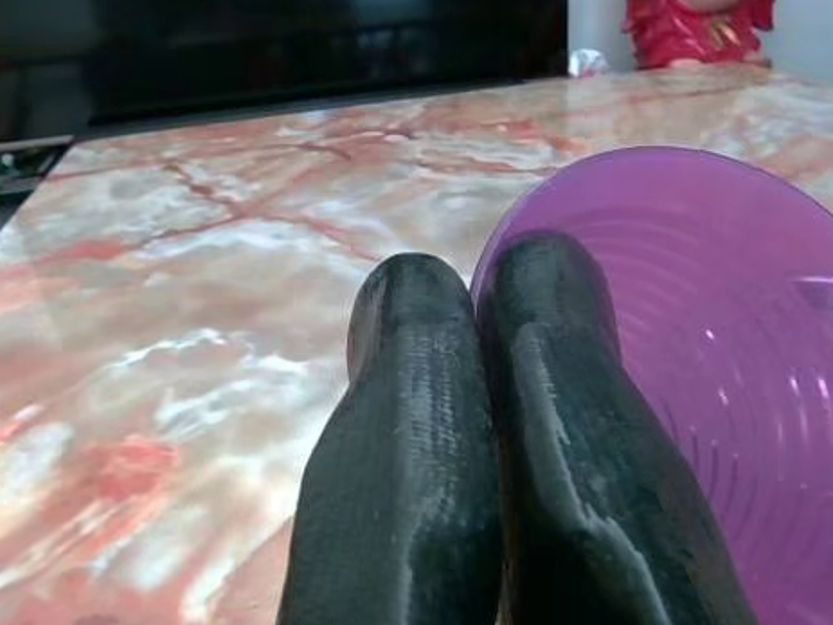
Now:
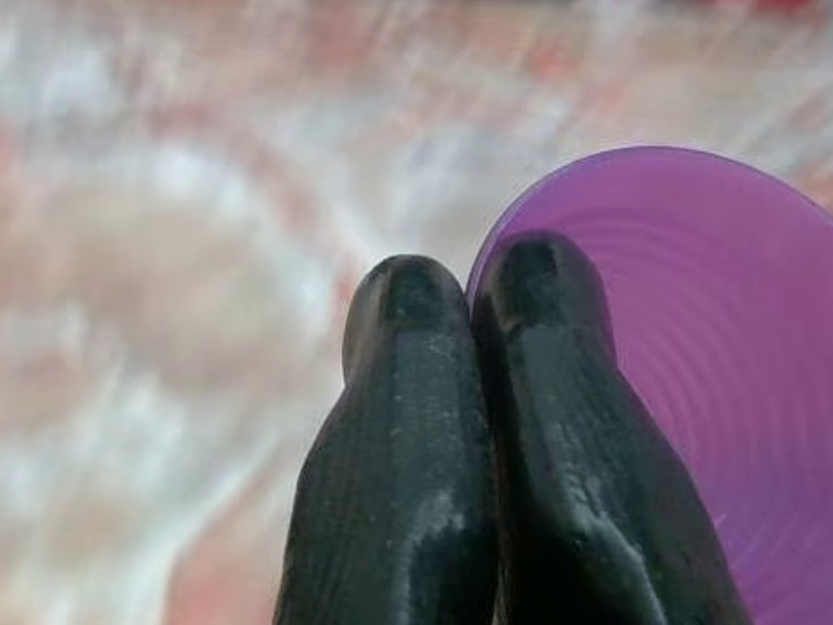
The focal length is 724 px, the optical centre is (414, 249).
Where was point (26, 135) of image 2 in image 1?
[137, 240]
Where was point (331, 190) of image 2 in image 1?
[377, 229]
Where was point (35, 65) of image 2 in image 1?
[127, 201]
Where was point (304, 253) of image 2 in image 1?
[367, 265]
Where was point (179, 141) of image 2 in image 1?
[252, 223]
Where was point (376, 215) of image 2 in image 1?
[415, 236]
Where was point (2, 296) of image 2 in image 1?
[156, 323]
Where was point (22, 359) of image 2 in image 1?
[183, 351]
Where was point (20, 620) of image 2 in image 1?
[233, 466]
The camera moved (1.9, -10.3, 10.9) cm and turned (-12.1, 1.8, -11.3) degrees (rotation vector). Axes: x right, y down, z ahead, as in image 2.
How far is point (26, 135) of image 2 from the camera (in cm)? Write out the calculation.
Same point in image 1: (137, 240)
Lens distortion: small
With the camera's turn undone = (137, 240) rotated by (12.1, -1.8, 11.3) degrees = (124, 24)
Parallax in y = 24 - 135 = -111 px
Pixels from centre = 24 - 249 = -225 px
Depth = (focal length · move down - pixels from centre · move ahead) / parallax = (724 · (-10.3) - (-225) · 10.9) / (-111) = (-7457.2 - (-2452.5)) / (-111) = -5004.7 / (-111) = 45.1 cm
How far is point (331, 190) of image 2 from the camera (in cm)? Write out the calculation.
Same point in image 1: (377, 229)
Lens distortion: small
With the camera's turn undone = (377, 229) rotated by (12.1, -1.8, 11.3) degrees = (373, 64)
Parallax in y = 64 - 190 = -126 px
Pixels from centre = 64 - 249 = -185 px
Depth = (focal length · move down - pixels from centre · move ahead) / parallax = (724 · (-10.3) - (-185) · 10.9) / (-126) = (-7457.2 - (-2016.5)) / (-126) = -5440.7 / (-126) = 43.2 cm
